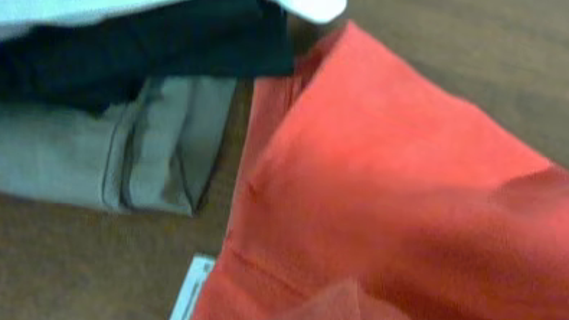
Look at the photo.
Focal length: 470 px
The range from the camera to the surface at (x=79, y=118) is 8.1 in.
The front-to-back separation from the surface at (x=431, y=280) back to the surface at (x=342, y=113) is 1.3 in.
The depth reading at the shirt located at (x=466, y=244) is 7.3 in.
